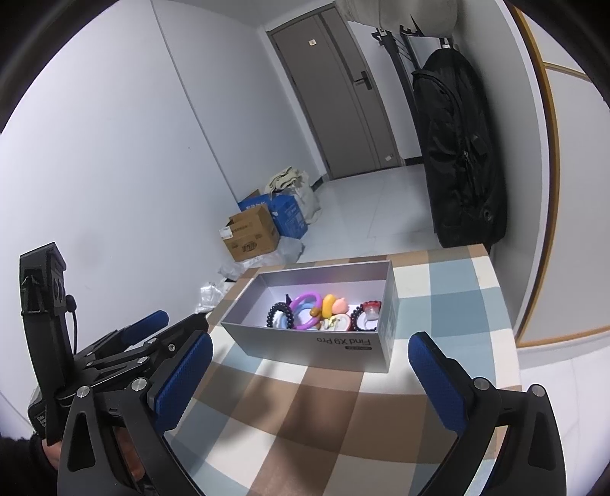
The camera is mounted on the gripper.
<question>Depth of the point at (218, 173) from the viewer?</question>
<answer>129.1 cm</answer>
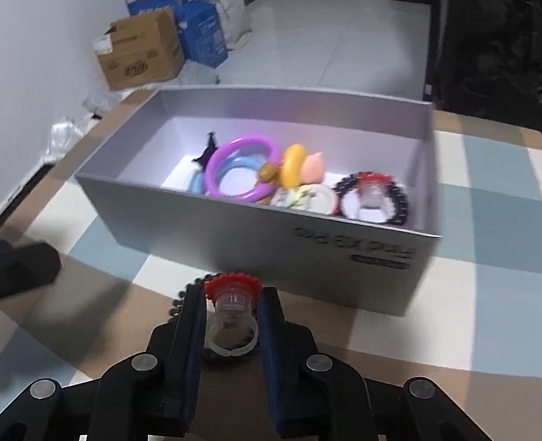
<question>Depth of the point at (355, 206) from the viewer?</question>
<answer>20.2 cm</answer>
